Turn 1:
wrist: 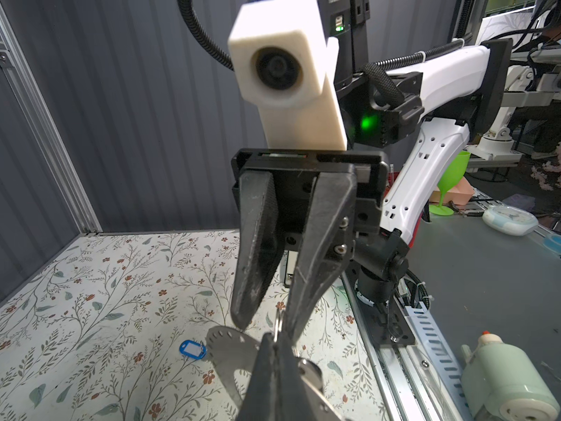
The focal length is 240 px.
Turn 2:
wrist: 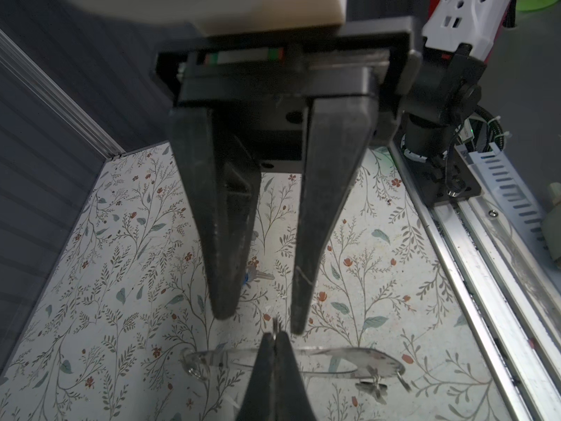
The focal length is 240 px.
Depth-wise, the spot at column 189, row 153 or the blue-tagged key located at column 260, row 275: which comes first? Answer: spot at column 189, row 153
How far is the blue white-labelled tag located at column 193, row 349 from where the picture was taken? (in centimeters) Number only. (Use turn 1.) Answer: 38.6
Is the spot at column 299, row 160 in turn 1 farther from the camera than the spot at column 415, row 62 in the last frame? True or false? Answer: True.
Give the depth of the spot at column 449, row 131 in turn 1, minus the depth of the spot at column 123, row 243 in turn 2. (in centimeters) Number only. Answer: -9.4
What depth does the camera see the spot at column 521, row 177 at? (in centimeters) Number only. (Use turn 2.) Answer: 32.9
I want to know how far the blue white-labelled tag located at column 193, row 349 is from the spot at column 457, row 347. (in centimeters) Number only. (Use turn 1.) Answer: 42.9
